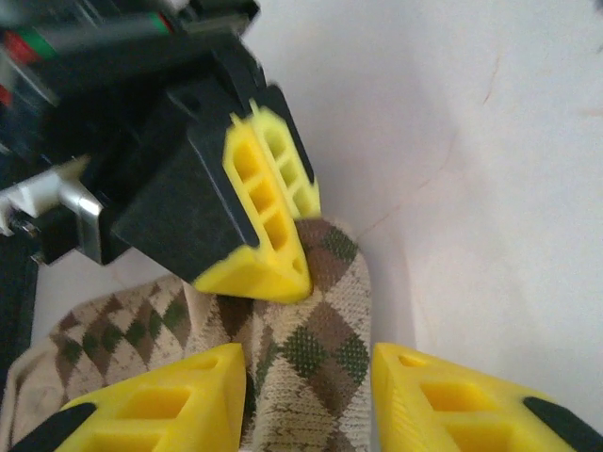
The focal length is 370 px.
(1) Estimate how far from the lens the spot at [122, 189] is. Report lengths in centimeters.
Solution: 12.5
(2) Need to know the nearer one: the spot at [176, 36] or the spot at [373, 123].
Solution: spot at [176, 36]
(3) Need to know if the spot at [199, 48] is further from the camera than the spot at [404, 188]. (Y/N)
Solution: N
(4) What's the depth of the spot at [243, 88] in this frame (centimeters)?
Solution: 11.1
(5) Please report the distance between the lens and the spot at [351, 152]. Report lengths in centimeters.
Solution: 17.2
